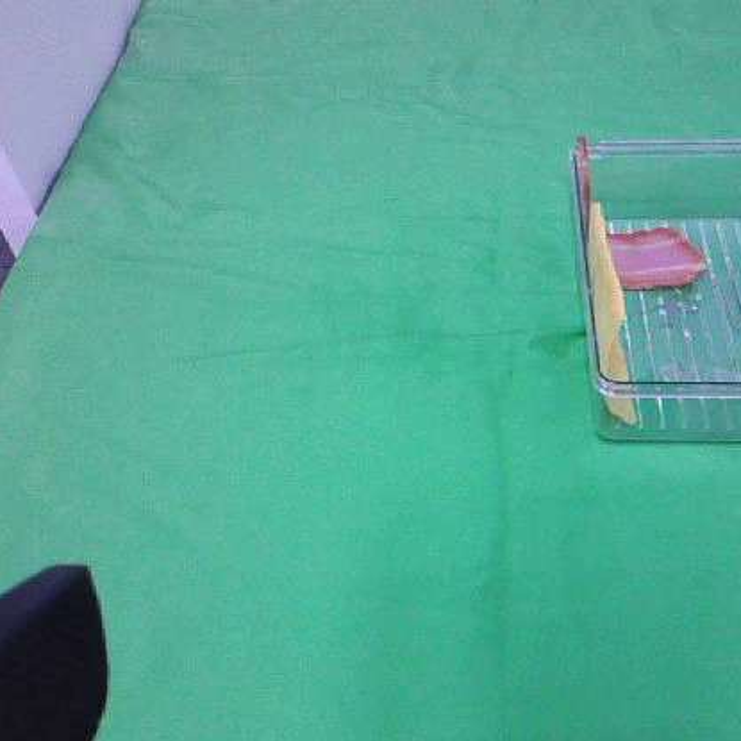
The bacon at (656, 258) sideways from the fingers: how far? Give it in inches. The horizontal offset in the image from the tool tip to the bacon at (656, 258) is 4.9 inches right.
